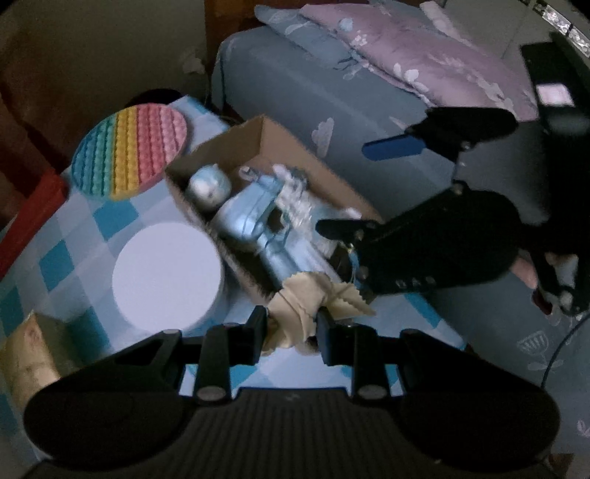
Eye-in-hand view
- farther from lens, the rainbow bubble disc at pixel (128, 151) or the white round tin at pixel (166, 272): The rainbow bubble disc
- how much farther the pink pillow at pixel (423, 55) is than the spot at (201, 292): 0.405m
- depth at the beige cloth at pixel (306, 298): 0.136m
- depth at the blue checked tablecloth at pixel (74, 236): 0.270m
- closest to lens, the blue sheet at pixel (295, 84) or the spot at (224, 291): The spot at (224, 291)
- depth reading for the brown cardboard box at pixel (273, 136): 0.299m
